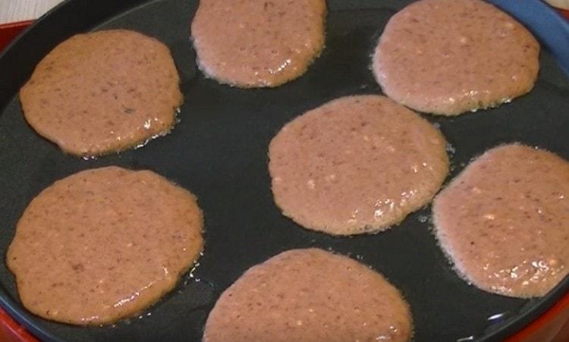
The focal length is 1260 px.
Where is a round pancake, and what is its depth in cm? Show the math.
Position in the image: (103, 244)
Edges: (17, 277), (199, 209)
Size in the image = √((199 - 17)² + (277 - 209)²) = 194 px
Actual size ≈ 10.0 cm
Depth = focal length · actual size / size in the image = 1260 · 10.0 / 194 = 64.9 cm
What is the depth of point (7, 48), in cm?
71.1
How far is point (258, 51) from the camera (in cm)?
72.0
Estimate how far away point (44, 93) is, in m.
0.712
